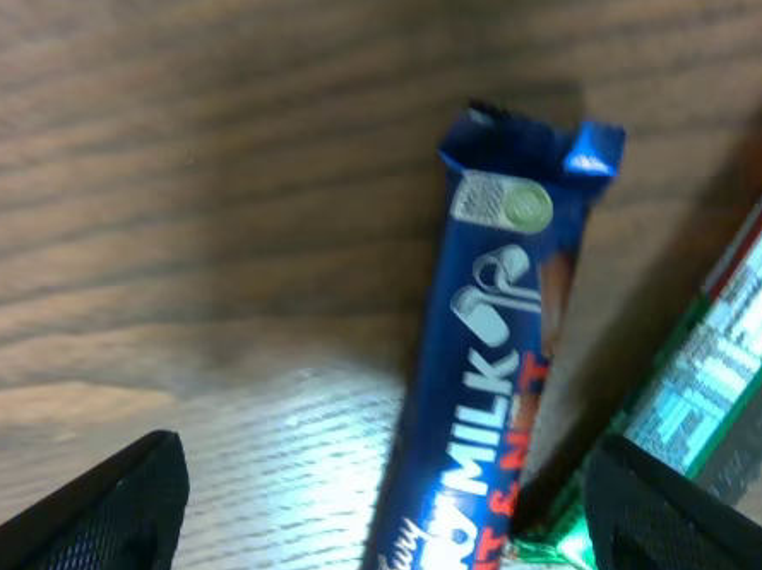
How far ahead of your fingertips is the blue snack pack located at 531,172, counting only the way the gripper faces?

0.042m

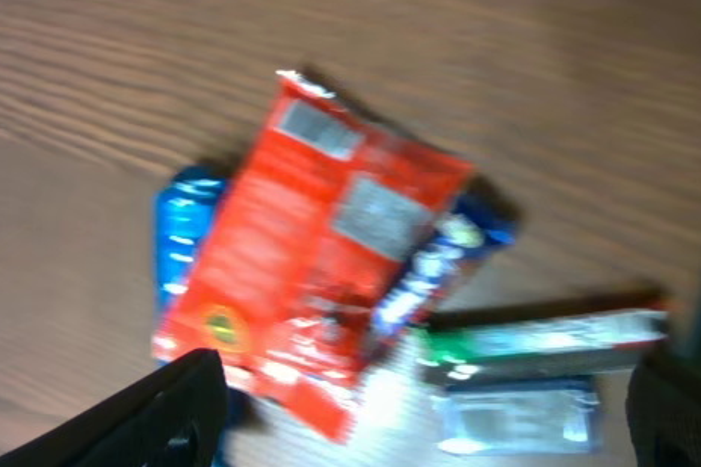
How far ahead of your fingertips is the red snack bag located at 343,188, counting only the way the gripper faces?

0.156m

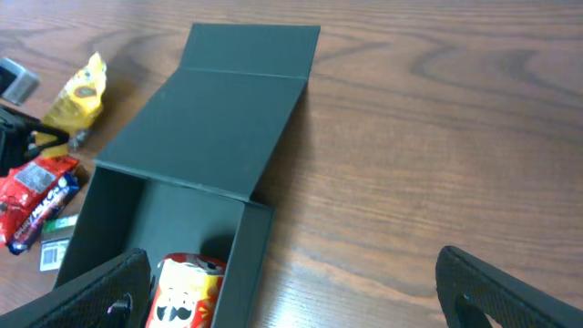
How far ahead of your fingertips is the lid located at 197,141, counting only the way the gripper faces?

0.236m

